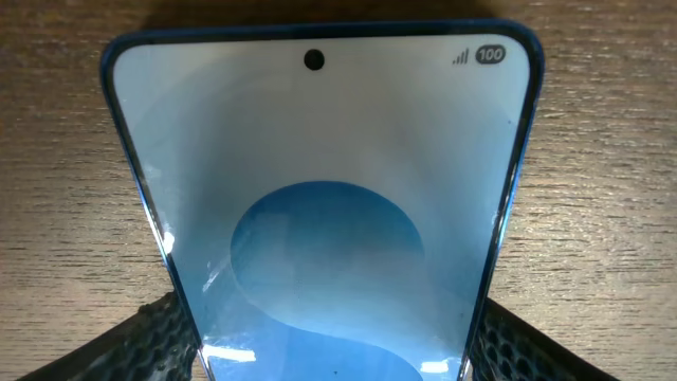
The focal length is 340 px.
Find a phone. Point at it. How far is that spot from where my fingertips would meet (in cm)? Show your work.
Where the fingertips would meet: at (335, 312), depth ≈ 9.5 cm
Phone: at (325, 138), depth ≈ 6.3 cm
Ahead = object depth - fingertip depth = 6.3 - 9.5 = -3.2 cm
Right of the fingertips ≈ -0.2 cm
Down from the fingertips ≈ -4.3 cm
Straight-line distance = √(ahead² + right² + down²) = √((-3.2)² + (-0.2)² + (-4.3)²) = 5.4 cm
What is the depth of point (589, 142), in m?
0.074
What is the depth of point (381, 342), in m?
0.089
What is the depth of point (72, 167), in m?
0.079
